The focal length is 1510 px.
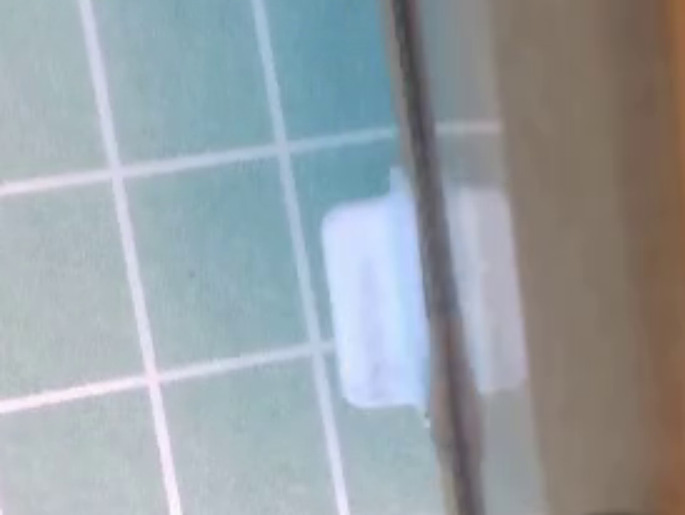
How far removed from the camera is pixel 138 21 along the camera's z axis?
0.360 m

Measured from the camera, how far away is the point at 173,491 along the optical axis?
0.356 m

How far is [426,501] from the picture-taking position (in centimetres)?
37.1

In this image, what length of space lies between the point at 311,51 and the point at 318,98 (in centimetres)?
1.2

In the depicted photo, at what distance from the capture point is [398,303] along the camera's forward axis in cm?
37.2

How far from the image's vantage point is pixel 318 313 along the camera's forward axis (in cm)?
36.7

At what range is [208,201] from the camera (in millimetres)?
362

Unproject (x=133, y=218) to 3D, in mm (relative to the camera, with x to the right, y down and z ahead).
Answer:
(-49, -9, 357)

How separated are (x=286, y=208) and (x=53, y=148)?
0.056 metres

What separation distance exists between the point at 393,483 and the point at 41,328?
9.3cm

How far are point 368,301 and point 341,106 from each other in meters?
0.048

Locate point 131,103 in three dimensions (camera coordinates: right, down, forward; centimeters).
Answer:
(-5.0, -3.6, 35.8)

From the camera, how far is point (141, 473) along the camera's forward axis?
35.4 cm

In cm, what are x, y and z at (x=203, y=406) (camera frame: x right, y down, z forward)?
(-3.3, 3.6, 35.9)

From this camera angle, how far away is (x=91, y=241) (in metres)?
0.354

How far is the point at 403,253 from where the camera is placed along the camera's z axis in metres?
0.373
